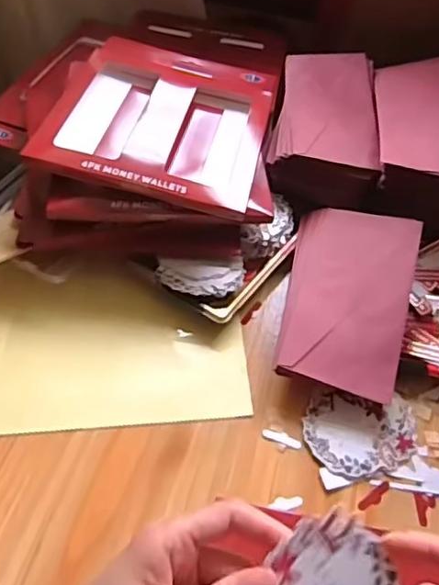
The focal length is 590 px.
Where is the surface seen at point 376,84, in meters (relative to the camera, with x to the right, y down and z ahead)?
(0.177, -0.234, 0.636)

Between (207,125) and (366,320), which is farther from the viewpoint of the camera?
(207,125)

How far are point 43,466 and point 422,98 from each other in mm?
498

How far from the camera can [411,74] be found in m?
0.63

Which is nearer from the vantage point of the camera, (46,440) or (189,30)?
(46,440)

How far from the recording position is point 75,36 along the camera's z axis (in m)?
0.73

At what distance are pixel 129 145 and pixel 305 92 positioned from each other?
219mm

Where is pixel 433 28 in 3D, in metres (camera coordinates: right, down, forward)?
(0.256, -0.315, 0.659)

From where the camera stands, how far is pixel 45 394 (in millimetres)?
492

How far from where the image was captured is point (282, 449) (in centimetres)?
46.7

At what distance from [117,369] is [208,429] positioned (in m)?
0.09

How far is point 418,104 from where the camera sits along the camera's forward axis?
1.984 feet

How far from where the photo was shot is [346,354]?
0.48 m

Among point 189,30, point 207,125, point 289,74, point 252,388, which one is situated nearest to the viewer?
point 252,388

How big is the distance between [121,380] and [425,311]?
0.27m

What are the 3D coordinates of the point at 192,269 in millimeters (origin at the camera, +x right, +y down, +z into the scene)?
(-24, -22, 534)

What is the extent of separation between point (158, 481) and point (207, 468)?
35 mm

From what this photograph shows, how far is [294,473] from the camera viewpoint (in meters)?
0.46

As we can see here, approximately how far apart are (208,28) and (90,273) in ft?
1.41

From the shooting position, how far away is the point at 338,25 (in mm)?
670

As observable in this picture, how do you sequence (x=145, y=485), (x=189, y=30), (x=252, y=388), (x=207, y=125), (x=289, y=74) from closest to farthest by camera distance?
1. (x=145, y=485)
2. (x=252, y=388)
3. (x=207, y=125)
4. (x=289, y=74)
5. (x=189, y=30)

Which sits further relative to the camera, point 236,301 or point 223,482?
point 236,301

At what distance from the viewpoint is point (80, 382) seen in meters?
0.50
